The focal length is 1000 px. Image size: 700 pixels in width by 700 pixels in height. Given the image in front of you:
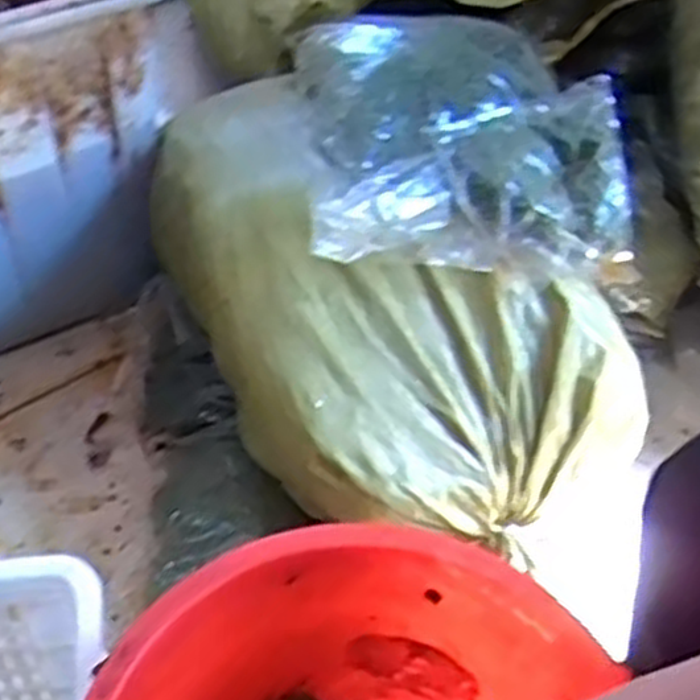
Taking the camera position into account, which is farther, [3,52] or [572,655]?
[3,52]

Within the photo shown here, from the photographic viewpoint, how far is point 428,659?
76.9 cm

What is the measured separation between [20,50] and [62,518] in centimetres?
48.1

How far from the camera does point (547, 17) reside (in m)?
1.152

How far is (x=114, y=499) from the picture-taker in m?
1.068

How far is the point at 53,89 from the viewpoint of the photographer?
955mm

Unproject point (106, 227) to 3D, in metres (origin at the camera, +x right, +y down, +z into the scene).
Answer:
(-0.282, -0.142, 1.142)

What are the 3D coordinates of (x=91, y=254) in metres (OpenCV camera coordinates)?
(-0.304, -0.113, 1.160)

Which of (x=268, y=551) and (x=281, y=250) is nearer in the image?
(x=268, y=551)

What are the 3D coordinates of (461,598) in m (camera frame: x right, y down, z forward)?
(0.078, 0.176, 0.705)

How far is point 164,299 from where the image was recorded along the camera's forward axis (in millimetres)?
1145

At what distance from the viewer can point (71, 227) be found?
1.095 meters

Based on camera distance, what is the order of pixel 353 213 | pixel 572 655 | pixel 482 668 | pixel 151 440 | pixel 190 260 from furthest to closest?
1. pixel 151 440
2. pixel 190 260
3. pixel 353 213
4. pixel 482 668
5. pixel 572 655

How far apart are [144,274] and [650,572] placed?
2.539 ft

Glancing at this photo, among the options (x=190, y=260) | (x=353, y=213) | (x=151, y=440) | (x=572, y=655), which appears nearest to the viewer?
(x=572, y=655)

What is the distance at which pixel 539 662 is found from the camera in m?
0.689

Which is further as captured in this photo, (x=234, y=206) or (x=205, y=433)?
(x=205, y=433)

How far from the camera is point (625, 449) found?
1.050 meters

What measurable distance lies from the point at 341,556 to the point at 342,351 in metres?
0.264

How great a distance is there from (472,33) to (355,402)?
41.2cm

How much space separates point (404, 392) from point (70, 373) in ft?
1.556

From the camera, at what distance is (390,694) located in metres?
0.813

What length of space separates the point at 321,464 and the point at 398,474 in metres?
0.068
